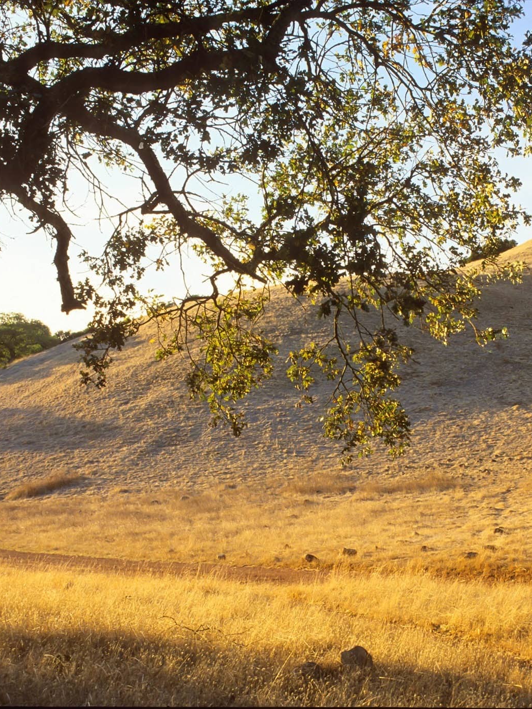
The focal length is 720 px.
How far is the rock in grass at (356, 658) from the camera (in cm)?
691.8
